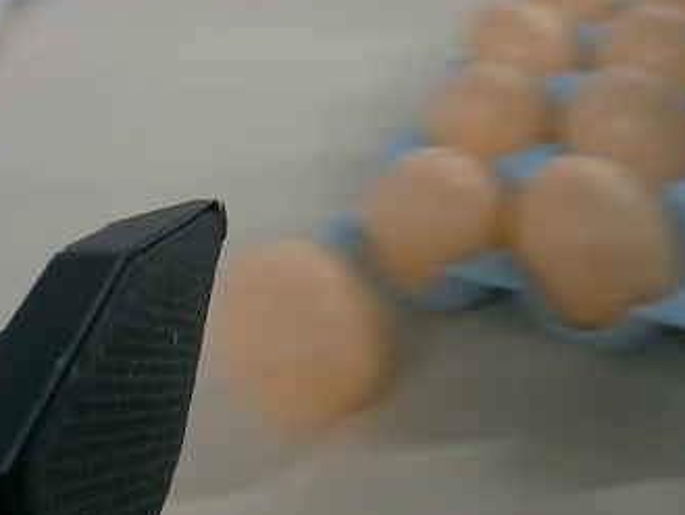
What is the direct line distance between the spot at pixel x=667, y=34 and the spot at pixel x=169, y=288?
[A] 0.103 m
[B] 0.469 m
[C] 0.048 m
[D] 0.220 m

[D] 0.220 m

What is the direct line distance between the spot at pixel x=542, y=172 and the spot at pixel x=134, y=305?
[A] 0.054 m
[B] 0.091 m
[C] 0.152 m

[C] 0.152 m

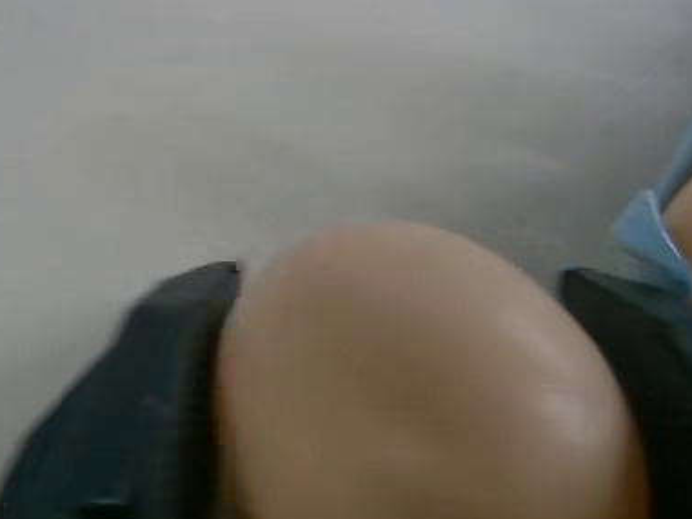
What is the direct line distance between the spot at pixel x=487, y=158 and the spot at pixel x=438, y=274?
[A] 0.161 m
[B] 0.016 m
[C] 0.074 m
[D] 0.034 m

[C] 0.074 m

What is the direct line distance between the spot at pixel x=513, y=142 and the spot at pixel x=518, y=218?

0.023 m.

